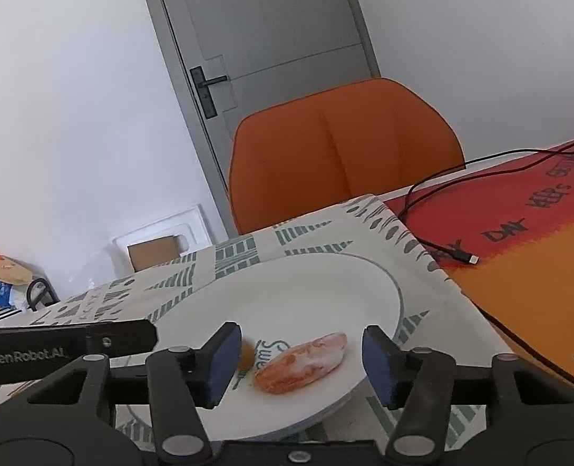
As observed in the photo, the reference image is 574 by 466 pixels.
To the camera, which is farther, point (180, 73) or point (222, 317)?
point (180, 73)

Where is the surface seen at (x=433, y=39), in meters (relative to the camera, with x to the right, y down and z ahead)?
(0.463, -0.623, 1.089)

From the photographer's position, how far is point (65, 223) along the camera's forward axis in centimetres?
169.9

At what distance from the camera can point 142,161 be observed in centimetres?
166.3

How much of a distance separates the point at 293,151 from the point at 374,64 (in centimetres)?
109.5

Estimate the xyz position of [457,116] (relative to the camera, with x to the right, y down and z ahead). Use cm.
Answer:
(54.6, -37.6, 114.5)

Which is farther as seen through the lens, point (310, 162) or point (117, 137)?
point (117, 137)

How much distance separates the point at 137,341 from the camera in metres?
0.177

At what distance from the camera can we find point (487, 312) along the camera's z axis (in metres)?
0.260

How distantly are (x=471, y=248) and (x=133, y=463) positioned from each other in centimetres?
36.0

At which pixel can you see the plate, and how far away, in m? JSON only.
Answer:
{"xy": [340, 279], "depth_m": 0.312}

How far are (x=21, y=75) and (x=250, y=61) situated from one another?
3.653 ft

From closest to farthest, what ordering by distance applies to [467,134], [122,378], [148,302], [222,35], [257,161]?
[122,378]
[148,302]
[257,161]
[467,134]
[222,35]

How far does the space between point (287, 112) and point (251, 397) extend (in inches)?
26.49

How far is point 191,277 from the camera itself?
1.558 feet

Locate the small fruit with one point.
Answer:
(244, 351)

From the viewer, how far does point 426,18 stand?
3.500ft

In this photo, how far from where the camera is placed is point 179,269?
20.57 inches

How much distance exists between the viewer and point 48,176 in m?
1.622
